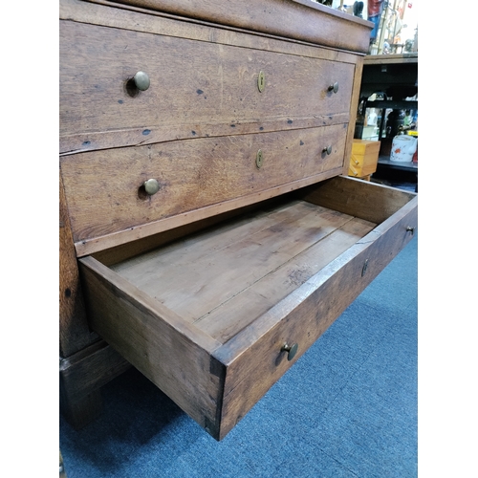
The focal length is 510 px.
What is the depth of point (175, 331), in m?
1.086
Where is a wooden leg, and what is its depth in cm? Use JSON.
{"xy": [81, 409], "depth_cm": 154.8}
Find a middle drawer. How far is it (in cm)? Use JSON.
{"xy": [192, 175], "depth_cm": 149.3}
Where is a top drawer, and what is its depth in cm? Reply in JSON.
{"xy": [188, 90], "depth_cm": 139.3}
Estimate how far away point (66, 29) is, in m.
1.138
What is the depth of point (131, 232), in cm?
139.6
